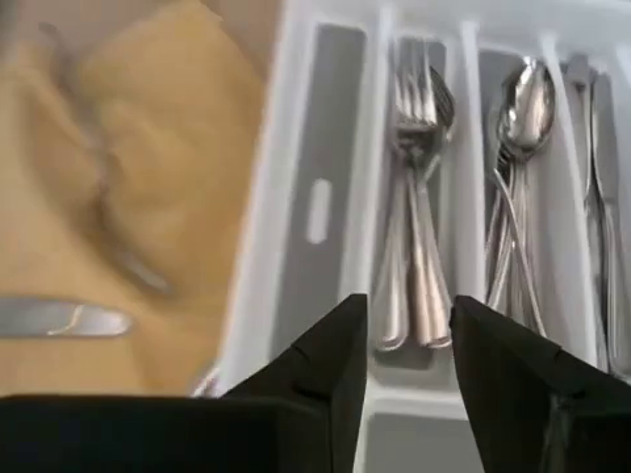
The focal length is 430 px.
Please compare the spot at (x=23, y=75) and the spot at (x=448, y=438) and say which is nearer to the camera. The spot at (x=448, y=438)
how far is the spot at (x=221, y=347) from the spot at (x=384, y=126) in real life 16.0cm
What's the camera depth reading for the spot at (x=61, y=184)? 26.5cm
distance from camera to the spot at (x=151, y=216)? 26.1cm
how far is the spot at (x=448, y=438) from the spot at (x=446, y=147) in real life 16.7cm
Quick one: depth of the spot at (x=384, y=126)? 25.6cm
